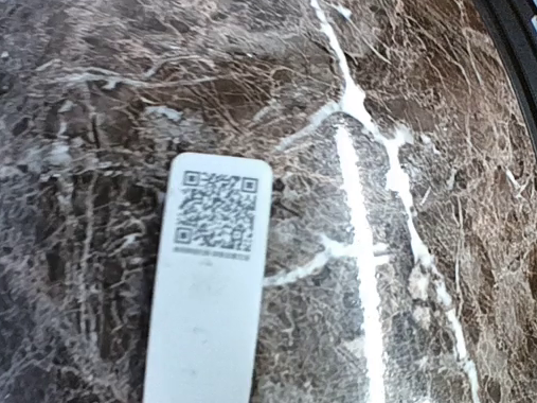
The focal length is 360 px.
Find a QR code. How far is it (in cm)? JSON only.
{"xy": [216, 210], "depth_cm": 12.0}
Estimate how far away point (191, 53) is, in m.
0.151
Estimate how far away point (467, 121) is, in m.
0.147
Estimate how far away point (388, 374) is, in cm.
13.2
